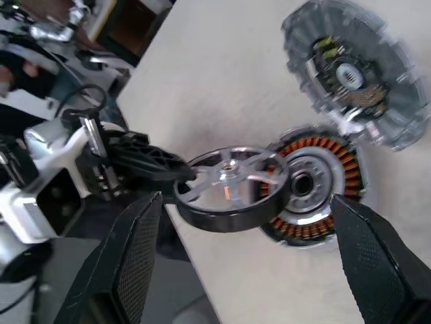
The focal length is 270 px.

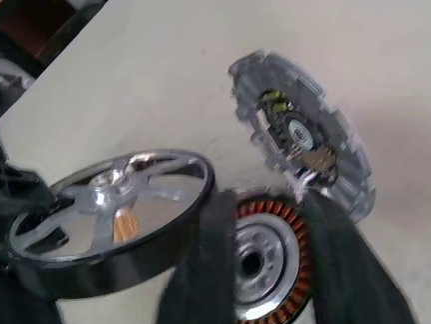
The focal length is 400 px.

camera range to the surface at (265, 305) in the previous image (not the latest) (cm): 20.7
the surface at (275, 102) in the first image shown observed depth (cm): 26.2
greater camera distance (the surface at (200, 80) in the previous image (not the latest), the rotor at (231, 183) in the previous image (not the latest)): surface at (200, 80) in the previous image (not the latest)
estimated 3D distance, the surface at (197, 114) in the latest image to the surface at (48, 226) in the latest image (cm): 19.6
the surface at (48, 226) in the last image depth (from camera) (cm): 16.7
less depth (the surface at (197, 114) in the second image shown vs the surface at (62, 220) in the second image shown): surface at (62, 220) in the second image shown
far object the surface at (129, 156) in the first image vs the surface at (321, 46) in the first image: surface at (129, 156) in the first image
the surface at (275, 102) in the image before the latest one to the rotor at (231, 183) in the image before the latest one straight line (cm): 12.5
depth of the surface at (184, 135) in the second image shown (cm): 33.9
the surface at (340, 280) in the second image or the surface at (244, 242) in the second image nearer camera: surface at (340, 280) in the second image
